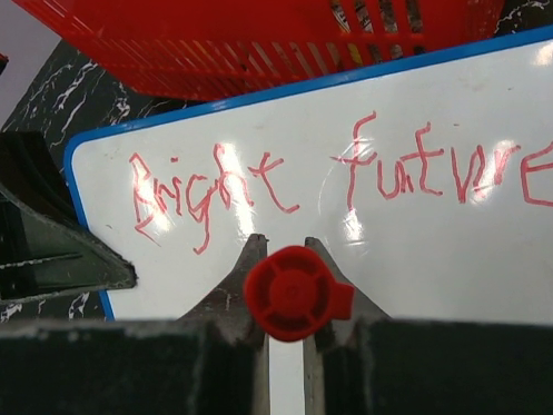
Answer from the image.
the surface at (149, 197) depth estimate: 10.3 in
the surface at (184, 276) depth value: 10.5 in
the surface at (363, 86) depth from viewpoint: 8.0 in
the surface at (184, 77) depth from viewpoint: 16.6 in
camera range to the surface at (47, 337): 1.5 in
distance from camera to the surface at (41, 275): 10.9 in
the surface at (180, 272) observed depth: 10.5 in
